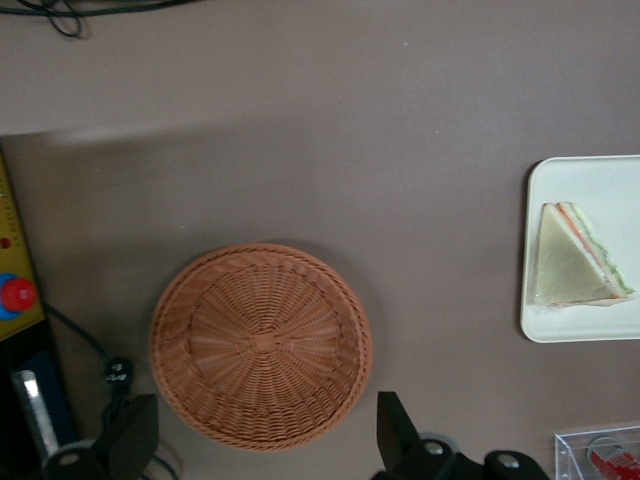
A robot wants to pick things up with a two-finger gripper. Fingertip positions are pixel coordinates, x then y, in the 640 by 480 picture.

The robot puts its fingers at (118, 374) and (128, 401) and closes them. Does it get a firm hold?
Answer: No

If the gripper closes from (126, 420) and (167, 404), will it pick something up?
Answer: No

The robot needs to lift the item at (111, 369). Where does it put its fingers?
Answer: [[98, 368], [143, 387]]

